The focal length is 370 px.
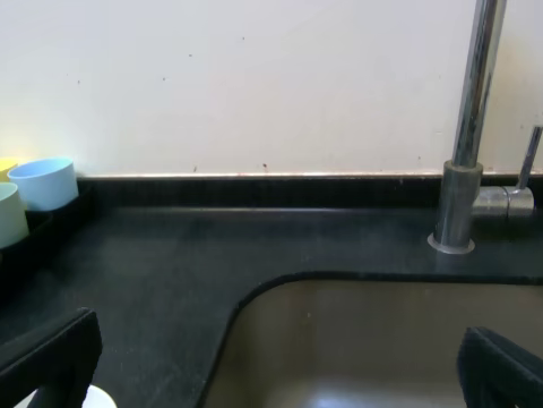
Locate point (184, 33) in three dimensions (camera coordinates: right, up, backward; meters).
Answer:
(-0.103, 0.203, -0.443)

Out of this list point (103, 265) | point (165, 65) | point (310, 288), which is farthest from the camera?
point (165, 65)

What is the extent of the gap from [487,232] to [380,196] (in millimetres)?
127

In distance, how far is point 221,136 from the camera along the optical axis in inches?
19.26

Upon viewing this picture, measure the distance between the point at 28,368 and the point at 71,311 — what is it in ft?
1.085

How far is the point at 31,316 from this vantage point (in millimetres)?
355

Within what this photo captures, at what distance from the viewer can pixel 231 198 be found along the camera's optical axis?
509 mm

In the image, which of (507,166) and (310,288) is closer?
(310,288)

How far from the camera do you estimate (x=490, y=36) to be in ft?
1.008

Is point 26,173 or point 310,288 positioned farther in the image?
point 26,173

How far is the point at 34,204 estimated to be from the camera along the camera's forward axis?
1.549 ft

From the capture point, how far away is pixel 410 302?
358mm

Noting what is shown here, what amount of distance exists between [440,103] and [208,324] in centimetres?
35.7

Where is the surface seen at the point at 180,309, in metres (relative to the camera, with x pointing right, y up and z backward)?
(-0.085, -0.099, -0.345)

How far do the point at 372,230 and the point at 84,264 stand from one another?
13.30 inches

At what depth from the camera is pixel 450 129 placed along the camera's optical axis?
444 mm

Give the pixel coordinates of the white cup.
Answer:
[94,398]

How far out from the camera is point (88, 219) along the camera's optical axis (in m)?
0.521
